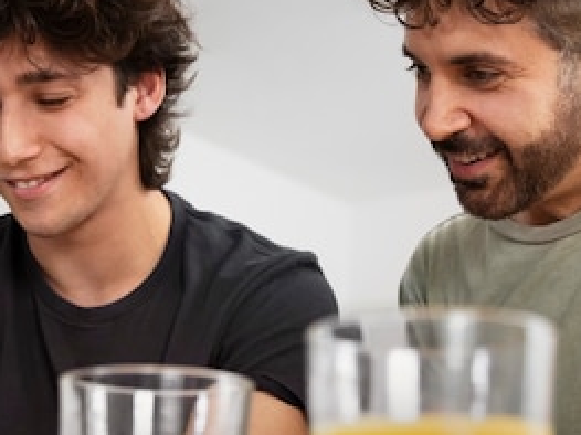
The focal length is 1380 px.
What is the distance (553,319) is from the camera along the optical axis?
164 cm

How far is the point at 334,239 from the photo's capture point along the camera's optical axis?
680 cm

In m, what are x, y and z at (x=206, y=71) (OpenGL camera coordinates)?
(-0.32, 0.55, -5.19)

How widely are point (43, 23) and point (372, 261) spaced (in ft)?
16.9

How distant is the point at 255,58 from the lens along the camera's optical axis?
509 centimetres

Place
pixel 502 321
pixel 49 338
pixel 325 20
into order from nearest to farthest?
pixel 502 321 < pixel 49 338 < pixel 325 20

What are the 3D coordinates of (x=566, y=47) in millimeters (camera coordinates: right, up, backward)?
(355, 218, -1768)

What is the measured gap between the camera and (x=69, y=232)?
1.70 metres

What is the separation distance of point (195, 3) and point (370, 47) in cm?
67

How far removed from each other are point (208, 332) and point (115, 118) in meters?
0.40

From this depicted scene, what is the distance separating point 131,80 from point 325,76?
336 centimetres

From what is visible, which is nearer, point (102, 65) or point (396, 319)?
point (396, 319)

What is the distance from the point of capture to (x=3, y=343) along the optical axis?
64.7 inches

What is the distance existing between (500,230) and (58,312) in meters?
0.58

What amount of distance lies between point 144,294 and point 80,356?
0.35 feet

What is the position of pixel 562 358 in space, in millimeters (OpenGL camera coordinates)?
(316, -165, -1598)

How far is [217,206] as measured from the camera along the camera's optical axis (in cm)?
597

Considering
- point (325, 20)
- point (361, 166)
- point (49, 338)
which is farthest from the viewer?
point (361, 166)

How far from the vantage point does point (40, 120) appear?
5.77 feet

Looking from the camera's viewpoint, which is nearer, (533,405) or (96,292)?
(533,405)

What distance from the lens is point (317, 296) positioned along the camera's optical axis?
5.31 feet

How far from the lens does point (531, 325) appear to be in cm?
47

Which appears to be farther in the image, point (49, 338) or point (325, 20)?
point (325, 20)
